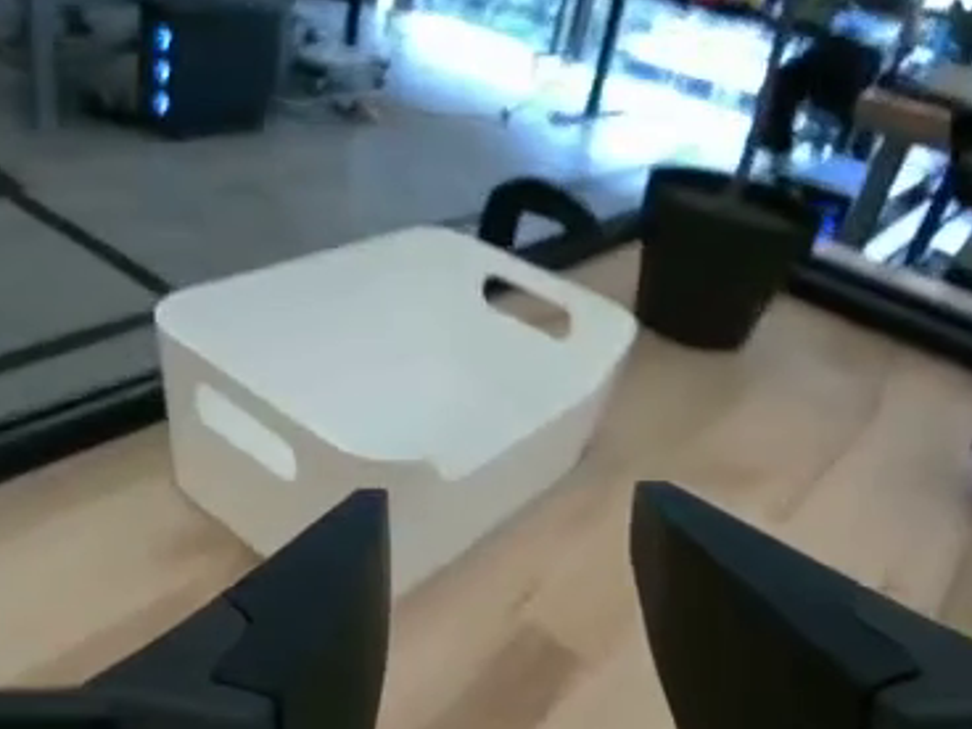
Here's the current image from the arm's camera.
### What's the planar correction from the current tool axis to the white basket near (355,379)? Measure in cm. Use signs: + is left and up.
[5.2, -10.8]

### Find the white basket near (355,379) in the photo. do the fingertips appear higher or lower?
lower

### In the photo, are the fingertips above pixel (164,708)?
yes

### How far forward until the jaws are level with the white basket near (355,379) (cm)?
34.1

